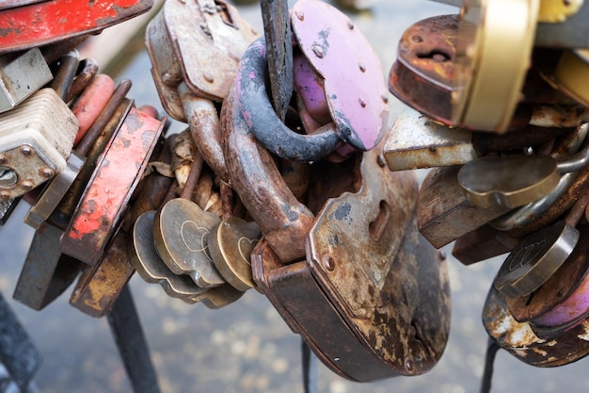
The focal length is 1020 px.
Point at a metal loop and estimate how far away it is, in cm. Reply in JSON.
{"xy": [268, 117], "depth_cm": 38.1}
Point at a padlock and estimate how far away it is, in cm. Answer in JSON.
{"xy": [371, 279], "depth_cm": 40.1}
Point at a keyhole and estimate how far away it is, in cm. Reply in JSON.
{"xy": [380, 221], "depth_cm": 42.7}
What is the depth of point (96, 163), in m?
0.417
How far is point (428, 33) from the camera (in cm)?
35.7
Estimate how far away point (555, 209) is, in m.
0.376
